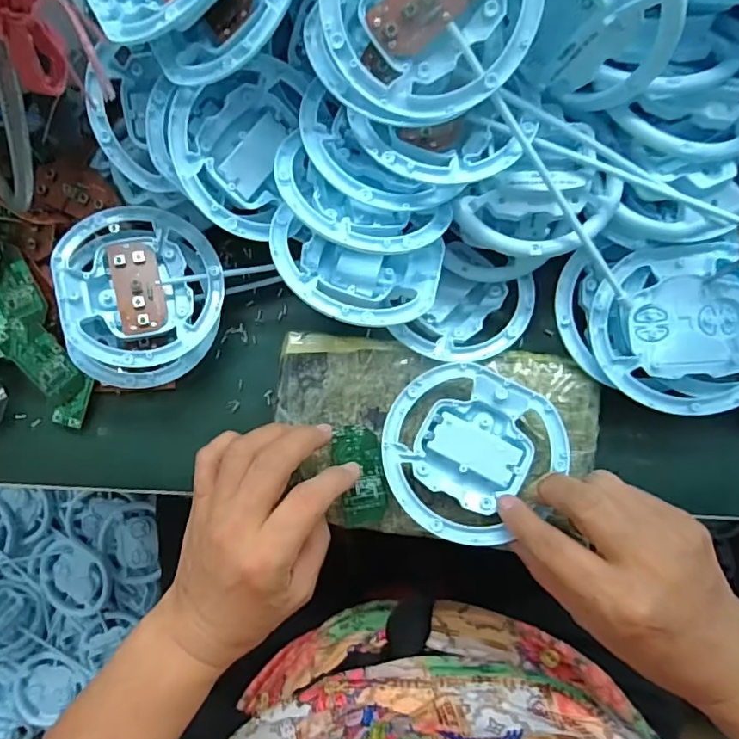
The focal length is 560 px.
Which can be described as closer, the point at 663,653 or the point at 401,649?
the point at 663,653

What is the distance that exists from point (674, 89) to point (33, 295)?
1.315ft

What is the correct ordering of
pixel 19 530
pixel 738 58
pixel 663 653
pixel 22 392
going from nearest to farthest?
pixel 663 653
pixel 738 58
pixel 22 392
pixel 19 530

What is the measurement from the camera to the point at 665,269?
360mm

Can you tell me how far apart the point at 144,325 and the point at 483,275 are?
0.221m

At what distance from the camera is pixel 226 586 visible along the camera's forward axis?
0.276 meters

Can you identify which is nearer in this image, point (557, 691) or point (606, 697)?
point (557, 691)

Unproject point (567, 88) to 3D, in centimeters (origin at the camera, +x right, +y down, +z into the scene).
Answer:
(10.8, -15.7, 32.4)

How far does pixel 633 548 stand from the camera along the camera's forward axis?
0.893 ft

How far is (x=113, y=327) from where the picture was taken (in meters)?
0.336

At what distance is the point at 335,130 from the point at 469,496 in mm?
229

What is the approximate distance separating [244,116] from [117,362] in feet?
0.552

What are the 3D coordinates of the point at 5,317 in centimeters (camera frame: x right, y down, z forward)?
(-24.5, -3.5, 35.1)

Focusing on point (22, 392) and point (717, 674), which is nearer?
point (717, 674)

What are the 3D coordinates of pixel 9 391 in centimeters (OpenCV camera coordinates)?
(-25.1, 1.5, 36.4)

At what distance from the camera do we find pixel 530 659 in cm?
41.0

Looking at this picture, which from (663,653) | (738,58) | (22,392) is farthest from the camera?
(22,392)

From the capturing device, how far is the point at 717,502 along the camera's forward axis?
0.377 meters

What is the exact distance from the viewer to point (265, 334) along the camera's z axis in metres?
0.389

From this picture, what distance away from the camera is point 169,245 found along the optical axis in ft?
1.175

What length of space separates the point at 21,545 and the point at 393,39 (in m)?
0.790

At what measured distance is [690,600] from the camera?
276mm

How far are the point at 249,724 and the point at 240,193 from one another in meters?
0.329
